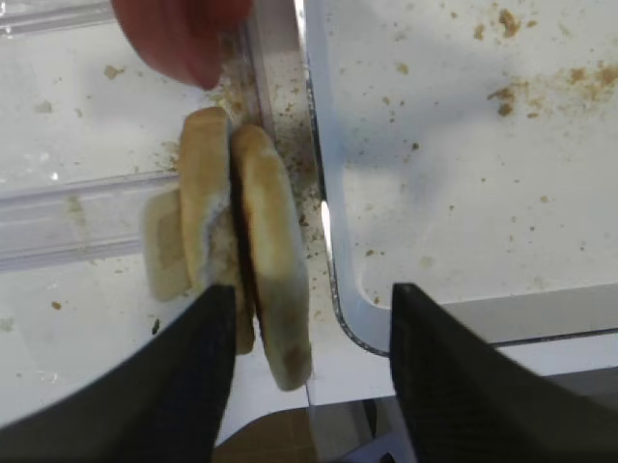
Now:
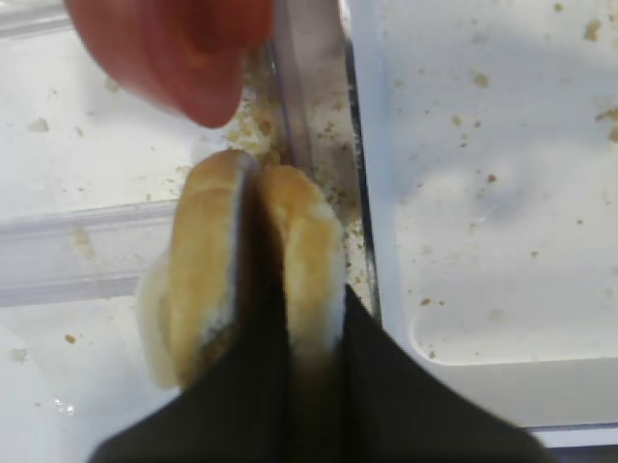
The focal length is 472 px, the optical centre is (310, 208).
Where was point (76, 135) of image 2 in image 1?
[76, 116]
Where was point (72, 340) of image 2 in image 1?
[59, 307]
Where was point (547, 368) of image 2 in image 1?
[468, 306]
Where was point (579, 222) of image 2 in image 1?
[483, 180]
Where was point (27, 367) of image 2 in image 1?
[13, 336]
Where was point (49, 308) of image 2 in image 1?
[40, 275]
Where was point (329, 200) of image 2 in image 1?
[289, 167]
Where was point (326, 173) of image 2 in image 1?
[287, 145]
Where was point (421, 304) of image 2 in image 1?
[366, 255]
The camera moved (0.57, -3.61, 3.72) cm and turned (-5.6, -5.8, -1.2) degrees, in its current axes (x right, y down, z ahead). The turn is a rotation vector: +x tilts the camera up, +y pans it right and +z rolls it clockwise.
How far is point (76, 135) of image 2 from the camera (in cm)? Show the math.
Match in image 1: (76, 116)
Lens distortion: small
Corrected for the turn = (76, 116) rotated by (5.6, 5.8, 1.2) degrees = (130, 68)
Shift in y = 68 − 135 = -67 px
Pixels from centre = 68 − 208 = -140 px
Depth = (focal length × move down − pixels from centre × move ahead) ÷ shift = (472 × (-3.61) − (-140) × 3.72) ÷ (-67) = (-1703.92 − (-520.8)) ÷ (-67) = -1183.12 ÷ (-67) = 17.7 cm
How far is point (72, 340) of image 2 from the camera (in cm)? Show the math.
Match in image 1: (59, 307)
Lens distortion: small
Corrected for the turn = (59, 307) rotated by (5.6, 5.8, 1.2) degrees = (119, 252)
Shift in y = 252 − 340 = -88 px
Pixels from centre = 252 − 208 = 44 px
Depth = (focal length × move down − pixels from centre × move ahead) ÷ shift = (472 × (-3.61) − 44 × 3.72) ÷ (-88) = (-1703.92 − 163.68) ÷ (-88) = -1867.6 ÷ (-88) = 21.2 cm
